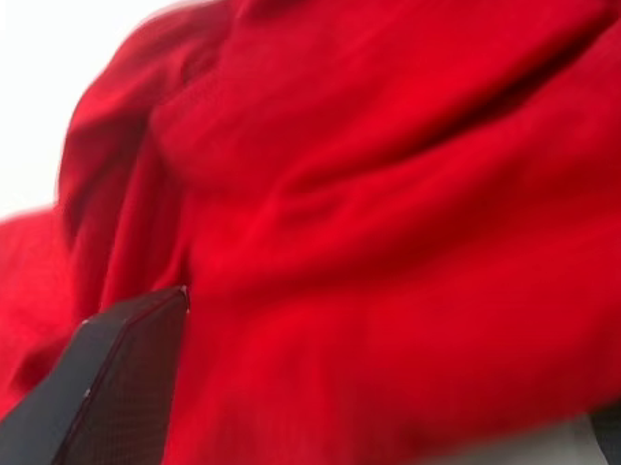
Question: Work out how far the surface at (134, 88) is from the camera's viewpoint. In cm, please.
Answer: It's roughly 18.6 cm from the lens.

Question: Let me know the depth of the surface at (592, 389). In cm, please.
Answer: Looks like 7.2 cm.

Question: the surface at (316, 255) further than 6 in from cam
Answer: no

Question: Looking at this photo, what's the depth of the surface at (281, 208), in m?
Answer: 0.125 m.

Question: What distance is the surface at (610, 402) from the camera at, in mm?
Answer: Around 74 mm.

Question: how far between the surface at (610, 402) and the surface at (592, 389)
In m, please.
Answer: Estimated: 0.005 m.

